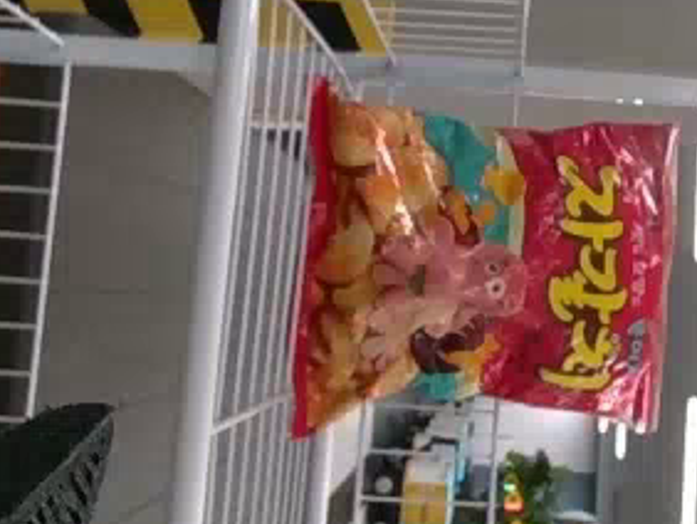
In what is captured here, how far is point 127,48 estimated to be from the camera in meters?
0.598

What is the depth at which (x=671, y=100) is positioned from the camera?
1.822 ft

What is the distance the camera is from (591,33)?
1563 mm

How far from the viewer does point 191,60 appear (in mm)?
589

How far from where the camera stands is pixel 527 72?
1.844ft
